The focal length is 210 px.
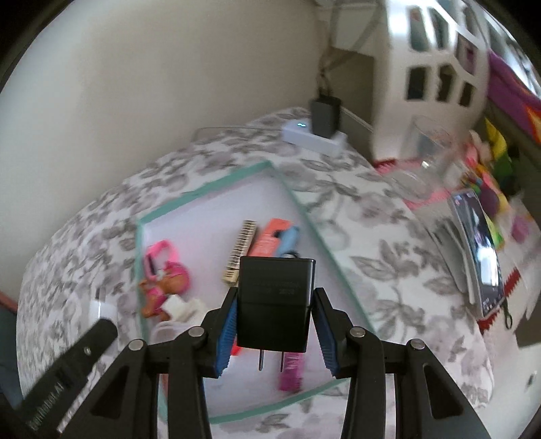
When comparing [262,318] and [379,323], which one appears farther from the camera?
[379,323]

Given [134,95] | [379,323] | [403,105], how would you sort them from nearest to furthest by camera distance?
[379,323] < [403,105] < [134,95]

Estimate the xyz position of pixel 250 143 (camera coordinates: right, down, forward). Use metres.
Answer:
(-0.047, -0.188, 0.380)

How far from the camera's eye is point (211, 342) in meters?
0.071

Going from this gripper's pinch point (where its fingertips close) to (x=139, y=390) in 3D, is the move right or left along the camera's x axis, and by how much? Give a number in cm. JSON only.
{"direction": "left", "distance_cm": 4.4}

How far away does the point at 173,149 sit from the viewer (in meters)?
0.454

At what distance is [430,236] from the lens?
22.1 centimetres

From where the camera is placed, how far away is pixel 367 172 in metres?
0.296

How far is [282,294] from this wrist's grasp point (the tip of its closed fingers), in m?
0.028

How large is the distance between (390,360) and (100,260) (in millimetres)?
441

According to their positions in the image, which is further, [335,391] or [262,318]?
[335,391]

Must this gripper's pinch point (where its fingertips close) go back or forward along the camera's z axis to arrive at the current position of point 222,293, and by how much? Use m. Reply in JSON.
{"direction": "forward", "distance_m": 0.097}

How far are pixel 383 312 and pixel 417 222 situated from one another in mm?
138

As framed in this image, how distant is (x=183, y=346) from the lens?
0.212 ft

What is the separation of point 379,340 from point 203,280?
0.214 metres

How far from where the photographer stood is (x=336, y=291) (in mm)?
207

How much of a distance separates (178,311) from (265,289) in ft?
0.480

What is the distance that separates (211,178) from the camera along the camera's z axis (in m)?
0.341

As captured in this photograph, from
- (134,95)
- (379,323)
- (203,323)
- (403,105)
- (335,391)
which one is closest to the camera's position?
(203,323)

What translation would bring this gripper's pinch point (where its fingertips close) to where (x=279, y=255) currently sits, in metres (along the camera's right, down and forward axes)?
(0.005, -0.019, 0.084)

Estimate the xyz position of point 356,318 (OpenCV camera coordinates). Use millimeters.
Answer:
(83, 81, 188)

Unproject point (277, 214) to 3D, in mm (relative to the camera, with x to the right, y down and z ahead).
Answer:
(4, -31, 273)

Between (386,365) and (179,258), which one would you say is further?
(179,258)

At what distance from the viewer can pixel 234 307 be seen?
10.3cm

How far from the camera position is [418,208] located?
25.3cm

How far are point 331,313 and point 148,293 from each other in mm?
204

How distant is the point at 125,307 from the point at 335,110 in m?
0.431
